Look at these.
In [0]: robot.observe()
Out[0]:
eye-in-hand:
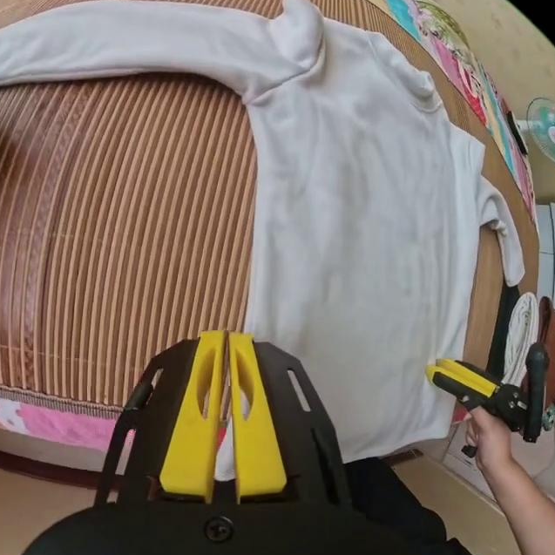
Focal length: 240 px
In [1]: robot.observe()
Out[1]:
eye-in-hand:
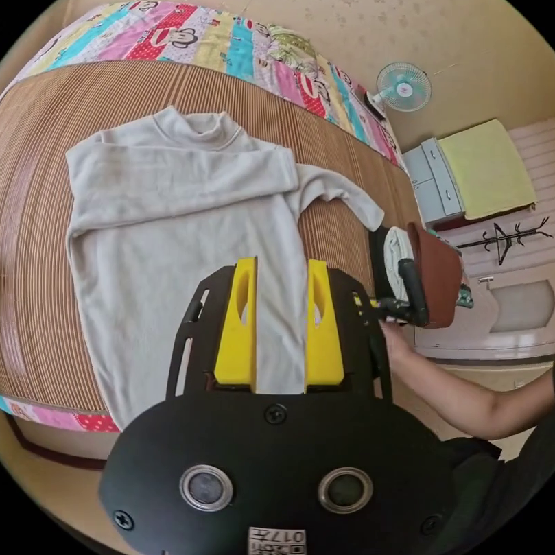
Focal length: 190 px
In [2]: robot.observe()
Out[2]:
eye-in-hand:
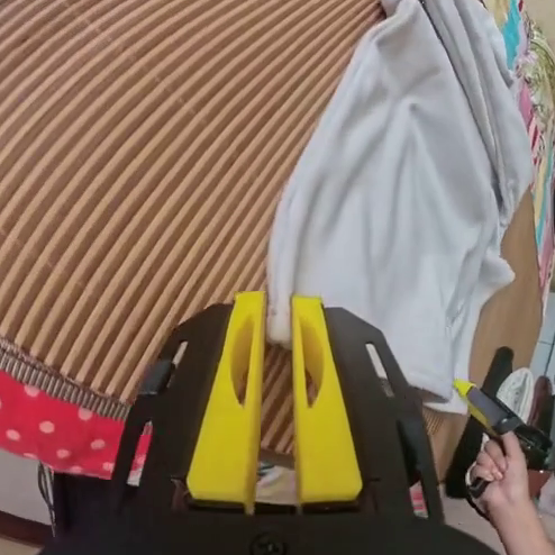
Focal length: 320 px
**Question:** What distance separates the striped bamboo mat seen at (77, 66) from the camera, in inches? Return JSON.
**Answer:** {"value_in": 4.1}

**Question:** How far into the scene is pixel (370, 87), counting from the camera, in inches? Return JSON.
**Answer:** {"value_in": 7.9}

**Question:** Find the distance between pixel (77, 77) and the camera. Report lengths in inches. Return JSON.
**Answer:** {"value_in": 4.2}

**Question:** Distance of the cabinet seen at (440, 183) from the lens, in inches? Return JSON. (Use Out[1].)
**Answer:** {"value_in": 56.3}

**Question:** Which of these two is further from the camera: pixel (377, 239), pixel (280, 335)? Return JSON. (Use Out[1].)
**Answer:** {"value": "pixel (377, 239)"}

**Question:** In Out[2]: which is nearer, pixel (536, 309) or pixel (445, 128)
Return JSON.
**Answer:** {"value": "pixel (445, 128)"}

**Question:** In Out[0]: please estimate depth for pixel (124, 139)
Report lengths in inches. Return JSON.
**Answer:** {"value_in": 6.6}

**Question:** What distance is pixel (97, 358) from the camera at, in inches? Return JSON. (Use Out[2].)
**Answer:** {"value_in": 4.8}

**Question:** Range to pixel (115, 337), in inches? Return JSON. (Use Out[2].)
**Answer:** {"value_in": 5.0}

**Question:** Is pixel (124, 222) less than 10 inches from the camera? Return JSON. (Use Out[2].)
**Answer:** {"value": true}

